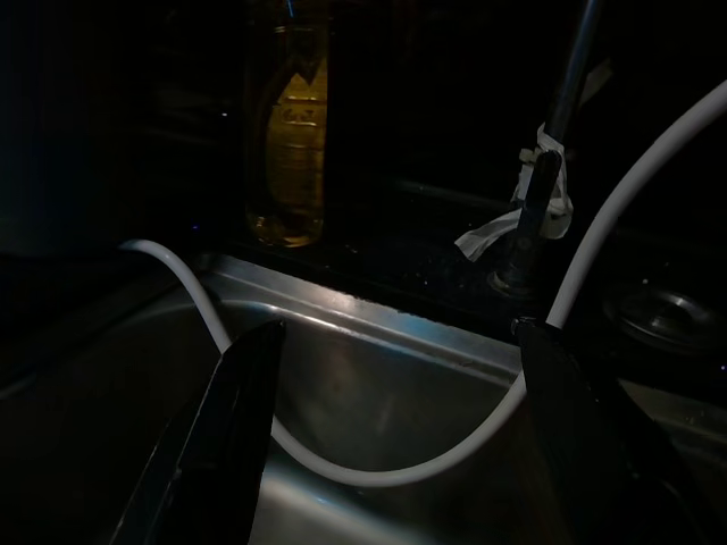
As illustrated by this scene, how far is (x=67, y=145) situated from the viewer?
30.6 cm

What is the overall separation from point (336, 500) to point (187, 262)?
0.243m

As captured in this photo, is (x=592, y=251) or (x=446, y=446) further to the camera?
(x=446, y=446)

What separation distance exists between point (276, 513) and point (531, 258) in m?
0.311

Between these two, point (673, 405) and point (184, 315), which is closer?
point (673, 405)

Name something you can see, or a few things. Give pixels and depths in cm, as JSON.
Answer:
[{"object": "white hose", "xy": [375, 477], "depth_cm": 33.8}]

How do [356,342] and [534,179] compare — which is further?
[356,342]

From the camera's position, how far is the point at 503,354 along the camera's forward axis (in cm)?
32.3

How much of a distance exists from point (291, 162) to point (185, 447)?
1.111 ft

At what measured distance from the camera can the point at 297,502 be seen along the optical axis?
1.341ft

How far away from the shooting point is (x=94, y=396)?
0.317 meters

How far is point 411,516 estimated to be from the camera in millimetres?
384

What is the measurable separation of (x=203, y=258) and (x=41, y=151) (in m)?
0.141

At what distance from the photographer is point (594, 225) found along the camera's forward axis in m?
0.256

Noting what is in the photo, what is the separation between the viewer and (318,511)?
1.323 feet

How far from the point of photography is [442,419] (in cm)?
34.3

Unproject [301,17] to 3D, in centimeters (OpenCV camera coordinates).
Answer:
(-4.4, -17.2, 32.6)

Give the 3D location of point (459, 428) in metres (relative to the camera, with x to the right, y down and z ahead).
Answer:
(0.071, 0.124, 0.341)
